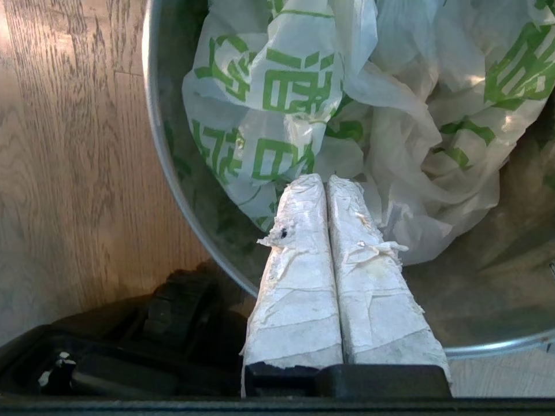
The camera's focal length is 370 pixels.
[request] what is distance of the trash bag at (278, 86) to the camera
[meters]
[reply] That's 0.134 meters.
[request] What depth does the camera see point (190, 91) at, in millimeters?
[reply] Point (190, 91) sits about 144 millimeters away.
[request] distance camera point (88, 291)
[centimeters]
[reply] Around 61.5 centimeters.
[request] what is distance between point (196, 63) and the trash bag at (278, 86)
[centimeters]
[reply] Close to 3.4 centimeters.
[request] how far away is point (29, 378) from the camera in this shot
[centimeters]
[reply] 36.1 centimeters.
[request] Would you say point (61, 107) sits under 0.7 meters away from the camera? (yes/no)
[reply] yes
